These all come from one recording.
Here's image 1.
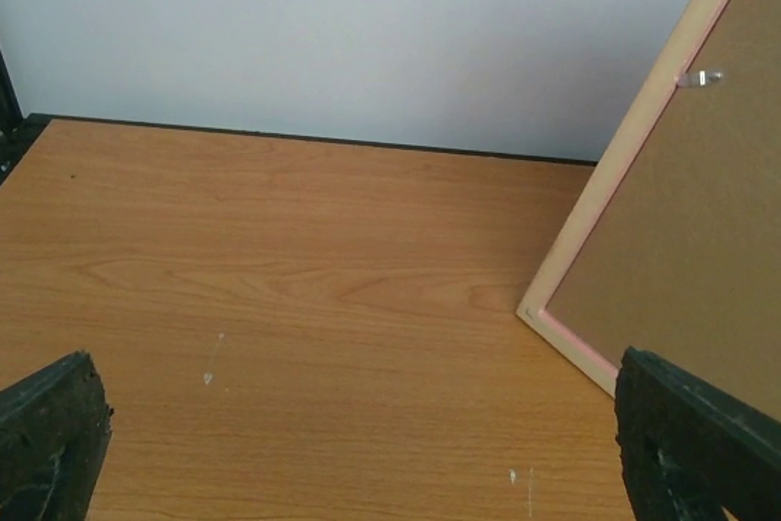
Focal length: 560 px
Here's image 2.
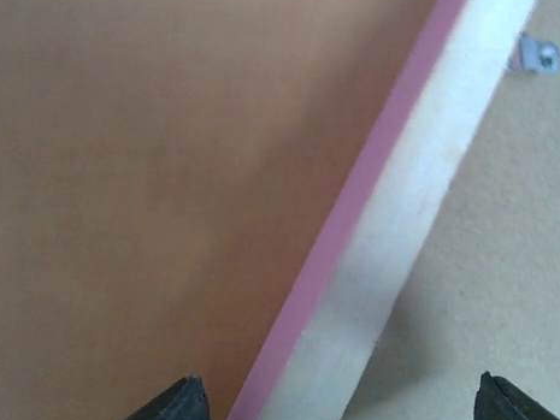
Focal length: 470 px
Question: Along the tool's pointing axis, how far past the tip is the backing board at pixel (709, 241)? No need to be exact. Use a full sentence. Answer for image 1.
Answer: Looking down the gripper's axis, the fingertips are behind the backing board at pixel (709, 241) by 21cm.

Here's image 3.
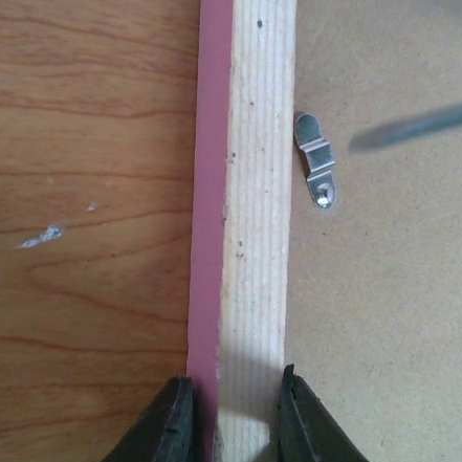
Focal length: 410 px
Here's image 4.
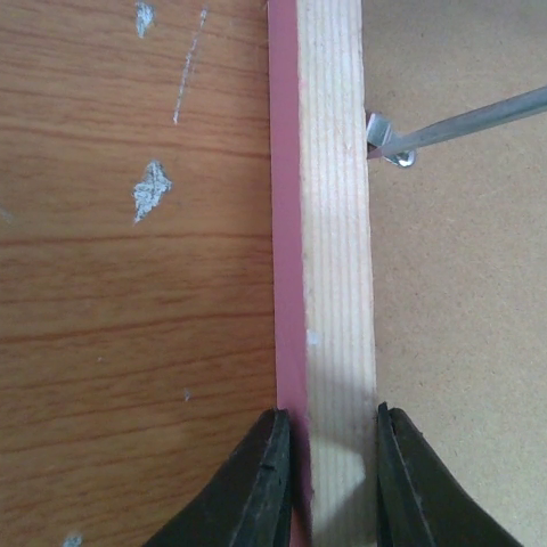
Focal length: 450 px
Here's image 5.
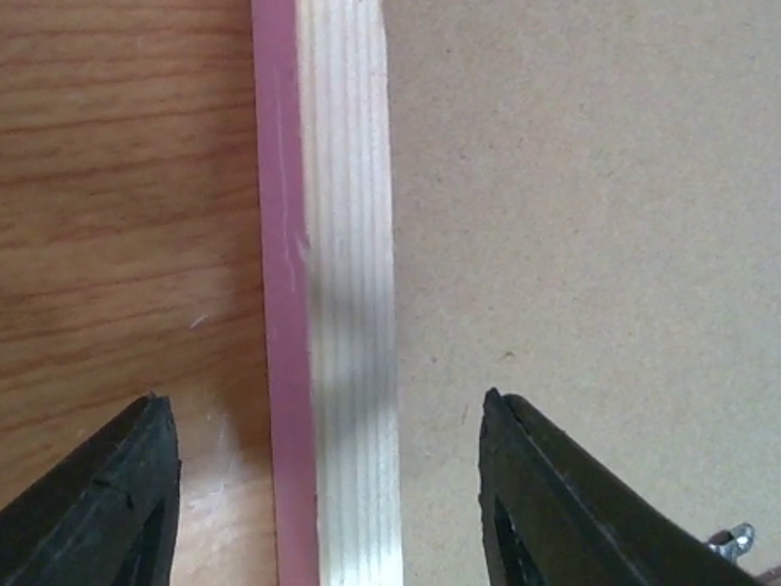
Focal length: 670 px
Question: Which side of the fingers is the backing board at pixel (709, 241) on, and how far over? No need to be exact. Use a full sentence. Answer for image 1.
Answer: The horizontal offset in the image from the tool tip to the backing board at pixel (709, 241) is 20cm to the right.

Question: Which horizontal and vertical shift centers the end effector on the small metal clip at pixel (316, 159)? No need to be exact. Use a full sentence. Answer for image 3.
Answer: Getting the TCP in line with the small metal clip at pixel (316, 159) takes 2cm to the right and 5cm up.

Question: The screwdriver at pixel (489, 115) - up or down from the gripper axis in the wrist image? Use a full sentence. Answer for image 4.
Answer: To line up on the screwdriver at pixel (489, 115), the camera view shows the gripper should go up.

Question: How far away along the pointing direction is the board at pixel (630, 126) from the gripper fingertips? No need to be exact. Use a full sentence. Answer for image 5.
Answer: Along the tool axis, the board at pixel (630, 126) sits beyond the tool tip by 7cm.

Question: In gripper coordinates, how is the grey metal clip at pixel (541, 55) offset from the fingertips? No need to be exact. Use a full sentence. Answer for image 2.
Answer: Reaching the grey metal clip at pixel (541, 55) means the fingers travel 5cm to the right, 6cm up and 6cm forward.

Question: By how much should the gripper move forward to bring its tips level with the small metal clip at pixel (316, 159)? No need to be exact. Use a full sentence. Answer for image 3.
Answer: The approach-axis offset between the TCP and the small metal clip at pixel (316, 159) is 3cm.

